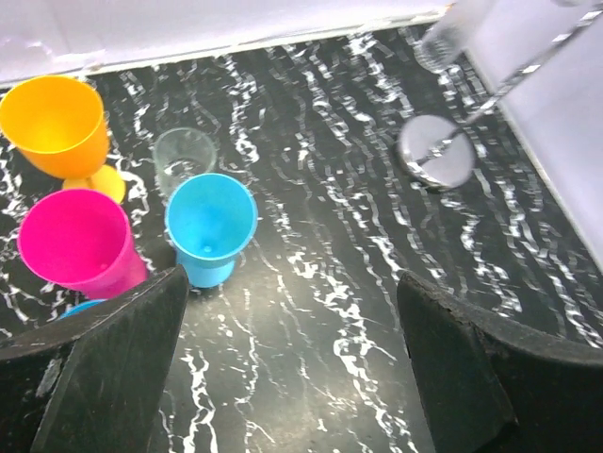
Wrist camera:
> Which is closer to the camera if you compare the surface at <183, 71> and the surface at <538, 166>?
The surface at <183, 71>
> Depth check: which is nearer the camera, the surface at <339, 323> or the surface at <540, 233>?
The surface at <339, 323>
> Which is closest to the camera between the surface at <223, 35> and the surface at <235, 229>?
The surface at <235, 229>
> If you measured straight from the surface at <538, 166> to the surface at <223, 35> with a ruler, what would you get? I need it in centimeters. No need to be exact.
64 centimetres
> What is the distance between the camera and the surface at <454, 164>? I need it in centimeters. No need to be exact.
63 centimetres
